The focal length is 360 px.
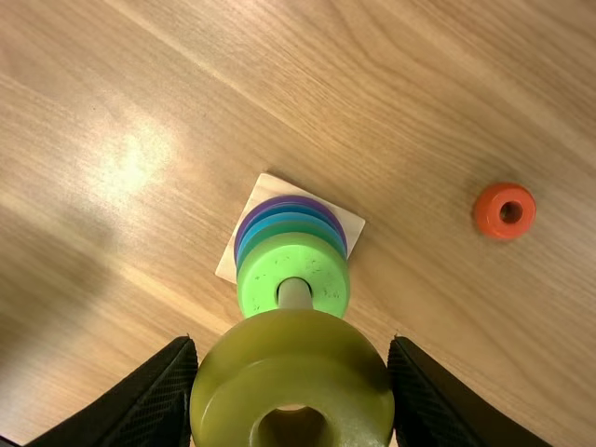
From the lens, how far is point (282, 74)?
0.261 m

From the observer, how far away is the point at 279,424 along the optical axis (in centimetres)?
9.2

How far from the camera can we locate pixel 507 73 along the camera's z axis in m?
0.268

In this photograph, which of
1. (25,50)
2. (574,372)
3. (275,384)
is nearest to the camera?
(275,384)

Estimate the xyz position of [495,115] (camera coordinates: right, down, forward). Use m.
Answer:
(0.155, -0.083, 0.273)

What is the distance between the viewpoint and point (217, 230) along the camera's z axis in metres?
0.278

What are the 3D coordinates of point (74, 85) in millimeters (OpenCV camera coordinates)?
(-156, -100, 256)

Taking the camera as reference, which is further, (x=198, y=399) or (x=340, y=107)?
(x=340, y=107)

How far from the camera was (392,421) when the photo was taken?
8.4 cm

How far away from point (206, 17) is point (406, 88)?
153mm

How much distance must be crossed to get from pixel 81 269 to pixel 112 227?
0.042 meters

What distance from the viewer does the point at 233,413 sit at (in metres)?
0.080

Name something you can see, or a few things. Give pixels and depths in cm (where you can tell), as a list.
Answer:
- light green ring (263, 270)
- orange ring (491, 210)
- yellow ring (293, 358)
- peg (295, 294): 15.0 cm

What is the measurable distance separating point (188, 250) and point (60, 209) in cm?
10.0

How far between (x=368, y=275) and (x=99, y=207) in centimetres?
21.4

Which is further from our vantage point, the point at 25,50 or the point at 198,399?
the point at 25,50

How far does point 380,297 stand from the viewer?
0.959ft

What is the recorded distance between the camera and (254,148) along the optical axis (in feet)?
0.883
